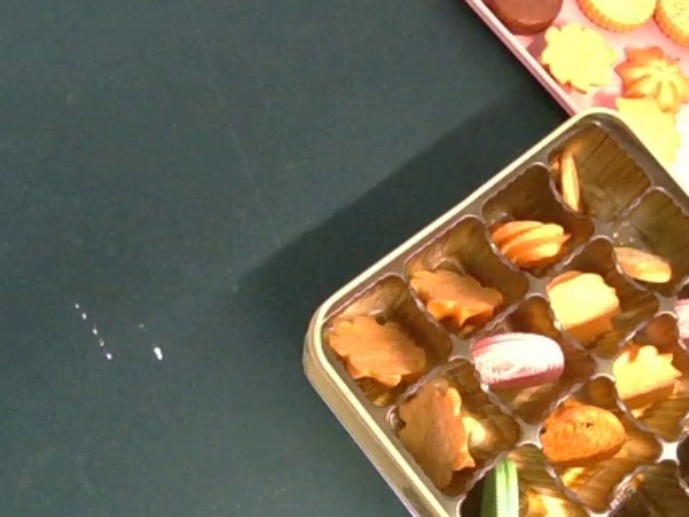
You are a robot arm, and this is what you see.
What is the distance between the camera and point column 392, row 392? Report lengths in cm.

Roughly 29.1 cm

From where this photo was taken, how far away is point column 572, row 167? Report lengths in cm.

Roughly 31.6 cm

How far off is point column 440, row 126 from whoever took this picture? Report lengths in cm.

Roughly 35.9 cm

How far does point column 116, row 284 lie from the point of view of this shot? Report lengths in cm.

Roughly 32.1 cm

